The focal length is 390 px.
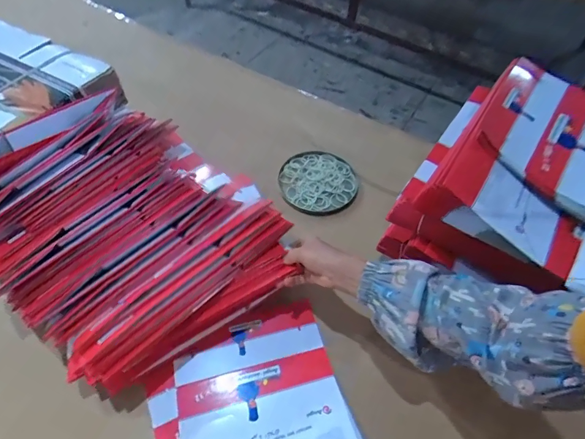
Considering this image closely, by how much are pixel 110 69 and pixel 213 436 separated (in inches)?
29.03

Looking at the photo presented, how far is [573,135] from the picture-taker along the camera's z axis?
55.0cm

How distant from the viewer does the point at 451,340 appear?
45.6 cm

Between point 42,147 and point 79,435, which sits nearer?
point 42,147

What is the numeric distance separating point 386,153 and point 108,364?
704mm

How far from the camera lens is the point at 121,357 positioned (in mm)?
523

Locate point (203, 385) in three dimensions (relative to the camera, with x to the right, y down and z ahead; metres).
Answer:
(-0.134, 0.250, 0.587)

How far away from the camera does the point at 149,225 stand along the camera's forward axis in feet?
2.19

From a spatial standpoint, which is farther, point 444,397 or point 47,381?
point 47,381

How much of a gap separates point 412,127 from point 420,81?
0.752 feet

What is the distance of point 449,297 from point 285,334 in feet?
0.91

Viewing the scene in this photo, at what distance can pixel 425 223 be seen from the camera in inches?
22.03

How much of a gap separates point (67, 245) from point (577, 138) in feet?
2.55

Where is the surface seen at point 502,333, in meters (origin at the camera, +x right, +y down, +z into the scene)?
(0.223, 0.121, 0.413)

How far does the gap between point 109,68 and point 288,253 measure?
0.58 meters

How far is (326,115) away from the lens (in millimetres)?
870

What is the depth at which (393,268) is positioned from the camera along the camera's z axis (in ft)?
1.67

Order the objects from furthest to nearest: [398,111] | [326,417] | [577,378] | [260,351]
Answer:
[398,111] > [260,351] > [326,417] > [577,378]

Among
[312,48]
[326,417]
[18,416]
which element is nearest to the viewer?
[326,417]

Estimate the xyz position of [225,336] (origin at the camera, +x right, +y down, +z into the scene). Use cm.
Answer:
(-10.8, 18.9, 62.8)

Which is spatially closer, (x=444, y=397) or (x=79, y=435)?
(x=444, y=397)

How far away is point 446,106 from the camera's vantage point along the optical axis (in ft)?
6.63

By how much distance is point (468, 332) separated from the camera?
44.5cm
